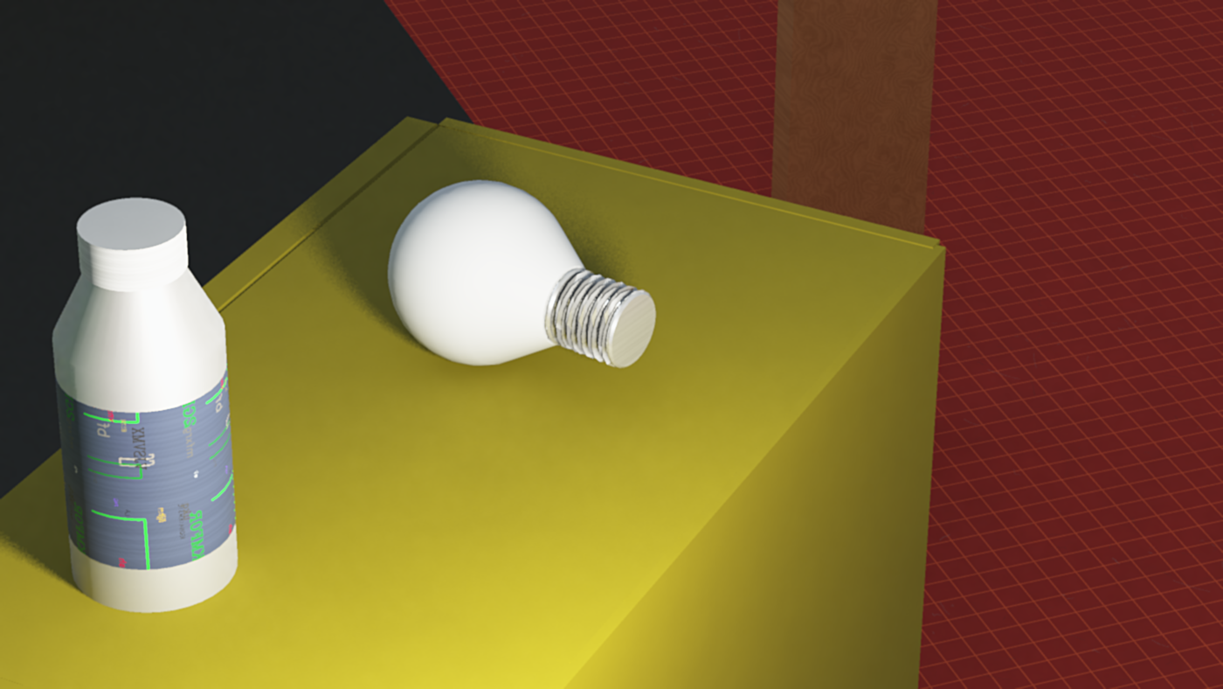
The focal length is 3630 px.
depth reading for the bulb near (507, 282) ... 45 inches
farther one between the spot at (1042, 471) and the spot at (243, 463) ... the spot at (1042, 471)
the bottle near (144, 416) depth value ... 40 inches
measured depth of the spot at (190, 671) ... 40 inches
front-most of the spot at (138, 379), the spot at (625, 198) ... the spot at (138, 379)
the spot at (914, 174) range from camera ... 126 inches
